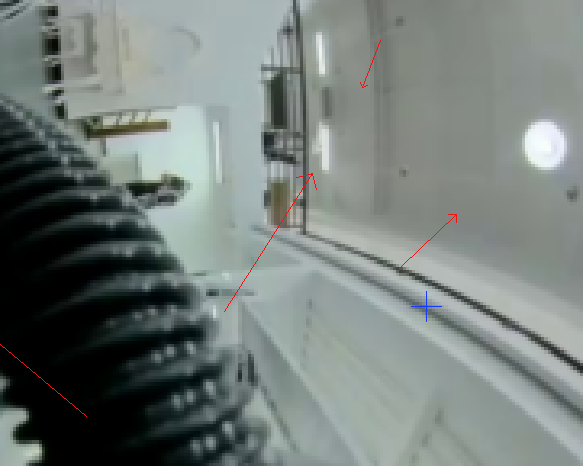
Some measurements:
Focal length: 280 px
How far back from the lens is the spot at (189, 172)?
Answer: About 554 centimeters
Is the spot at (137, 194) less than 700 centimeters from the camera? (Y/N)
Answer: Y
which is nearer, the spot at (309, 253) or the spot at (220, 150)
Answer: The spot at (309, 253)
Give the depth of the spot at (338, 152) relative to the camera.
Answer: About 824 centimeters
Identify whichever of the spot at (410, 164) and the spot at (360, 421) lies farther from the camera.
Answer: The spot at (410, 164)
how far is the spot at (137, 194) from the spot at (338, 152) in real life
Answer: About 569 centimeters
